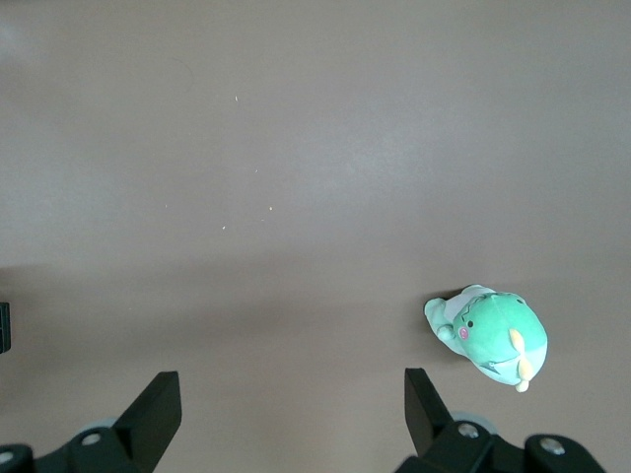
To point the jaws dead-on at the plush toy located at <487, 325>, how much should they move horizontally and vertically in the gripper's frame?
It's 21.6 centimetres right and 7.8 centimetres down.
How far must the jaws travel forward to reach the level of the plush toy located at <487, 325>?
28.0 centimetres more.
